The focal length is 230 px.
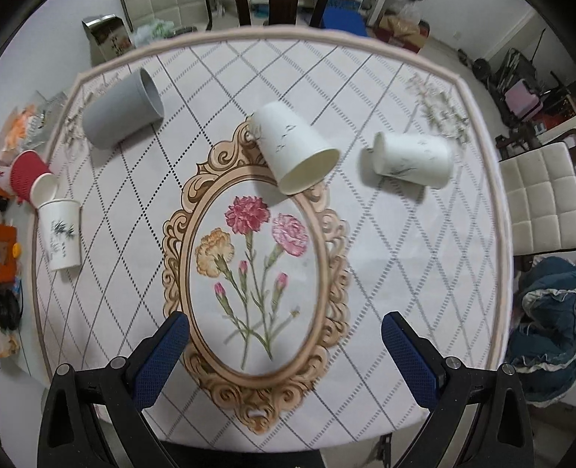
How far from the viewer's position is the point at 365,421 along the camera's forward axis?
0.226 meters

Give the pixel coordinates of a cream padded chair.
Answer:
[540,200]

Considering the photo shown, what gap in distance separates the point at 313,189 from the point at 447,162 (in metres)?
0.169

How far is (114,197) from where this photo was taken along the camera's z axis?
0.796 feet

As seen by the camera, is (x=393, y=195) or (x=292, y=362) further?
(x=393, y=195)

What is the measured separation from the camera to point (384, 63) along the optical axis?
12.26 inches

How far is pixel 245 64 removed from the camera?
0.285 meters

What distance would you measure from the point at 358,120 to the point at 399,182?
103mm

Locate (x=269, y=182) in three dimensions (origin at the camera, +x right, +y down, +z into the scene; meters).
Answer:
(-0.021, -0.059, 0.260)

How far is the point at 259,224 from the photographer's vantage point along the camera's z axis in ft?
0.826

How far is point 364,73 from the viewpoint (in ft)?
0.987

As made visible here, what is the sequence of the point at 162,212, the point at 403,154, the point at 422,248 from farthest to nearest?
the point at 422,248, the point at 162,212, the point at 403,154

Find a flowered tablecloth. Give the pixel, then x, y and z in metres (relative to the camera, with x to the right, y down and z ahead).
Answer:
[380, 255], at (0.111, 0.025, 0.259)

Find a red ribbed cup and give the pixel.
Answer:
(30, 178)

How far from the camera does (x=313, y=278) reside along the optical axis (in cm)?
24.9

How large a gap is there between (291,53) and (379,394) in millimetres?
529

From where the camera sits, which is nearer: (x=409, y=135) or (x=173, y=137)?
(x=409, y=135)

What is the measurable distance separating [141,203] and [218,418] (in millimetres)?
293

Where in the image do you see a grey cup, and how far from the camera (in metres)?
(121, 109), 0.193 metres

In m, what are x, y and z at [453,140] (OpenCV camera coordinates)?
(0.288, -0.169, 0.300)

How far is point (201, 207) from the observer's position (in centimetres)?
25.1
